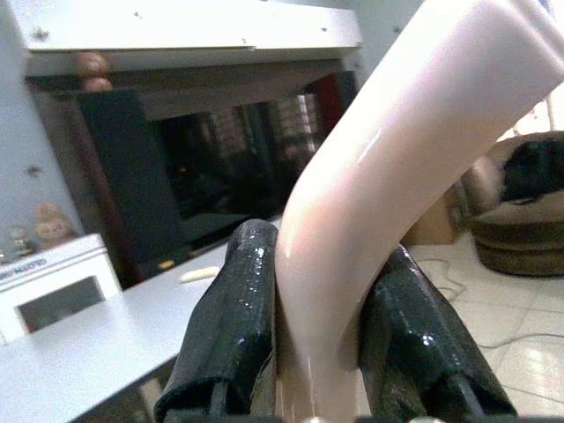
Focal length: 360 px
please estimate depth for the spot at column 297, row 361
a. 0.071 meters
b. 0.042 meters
a.
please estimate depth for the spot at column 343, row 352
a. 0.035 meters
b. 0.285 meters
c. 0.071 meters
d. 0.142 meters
c.
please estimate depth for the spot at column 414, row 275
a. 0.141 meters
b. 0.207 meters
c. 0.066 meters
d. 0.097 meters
c.
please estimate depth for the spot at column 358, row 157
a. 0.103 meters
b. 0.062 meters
b.
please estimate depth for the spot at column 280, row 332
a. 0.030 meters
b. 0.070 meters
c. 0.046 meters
b.
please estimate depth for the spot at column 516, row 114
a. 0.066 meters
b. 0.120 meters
a.
